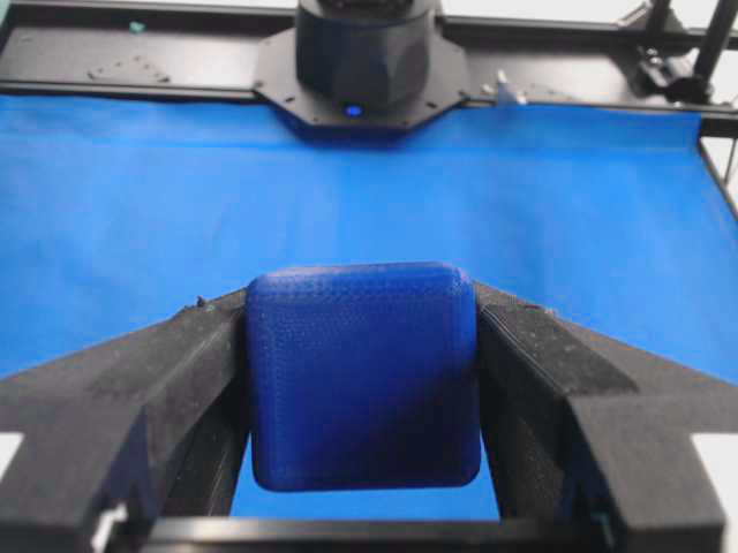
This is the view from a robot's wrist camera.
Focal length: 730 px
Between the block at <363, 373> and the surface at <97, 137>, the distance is 56.5 centimeters.
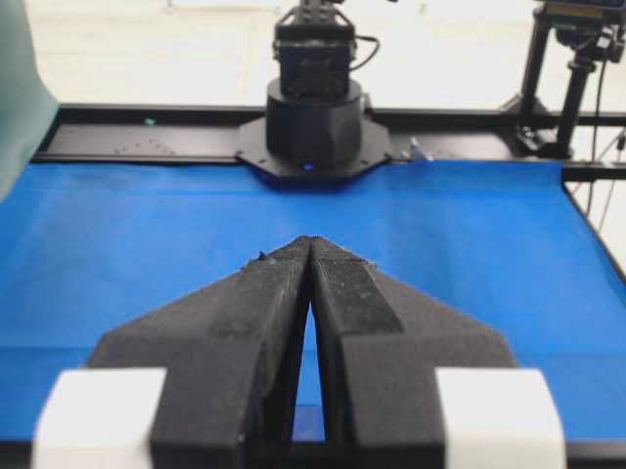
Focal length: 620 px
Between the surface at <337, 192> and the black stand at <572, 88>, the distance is 35.7 centimeters.
